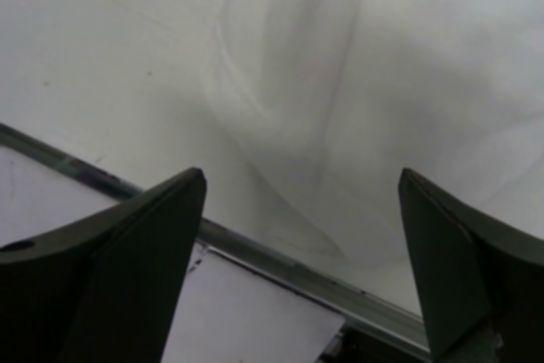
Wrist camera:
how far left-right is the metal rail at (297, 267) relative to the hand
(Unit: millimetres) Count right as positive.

-5

